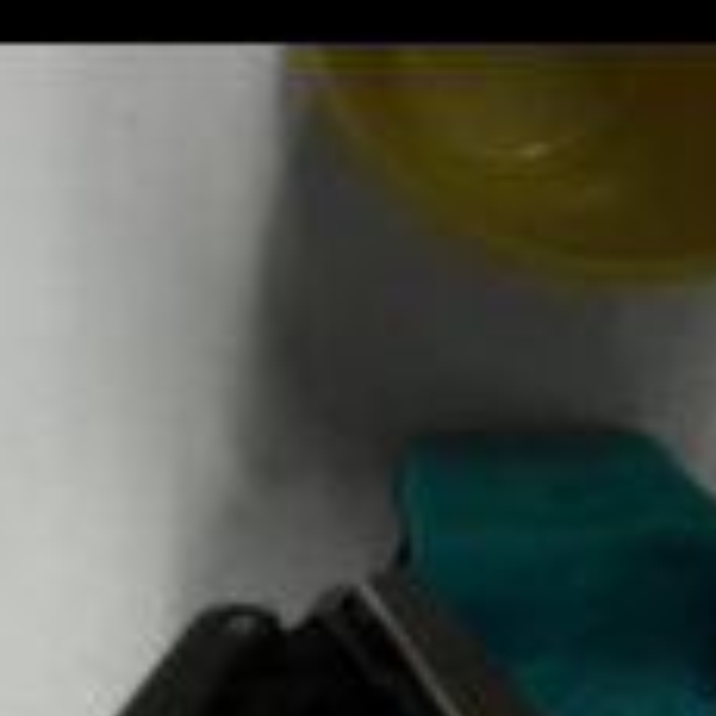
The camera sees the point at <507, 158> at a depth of 15.2 cm.
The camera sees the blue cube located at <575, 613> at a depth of 11.4 cm.
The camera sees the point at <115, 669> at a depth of 18.1 cm.
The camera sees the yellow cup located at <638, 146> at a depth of 13.7 cm.
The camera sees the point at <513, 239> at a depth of 8.0 cm.
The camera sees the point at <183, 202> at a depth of 15.8 cm.
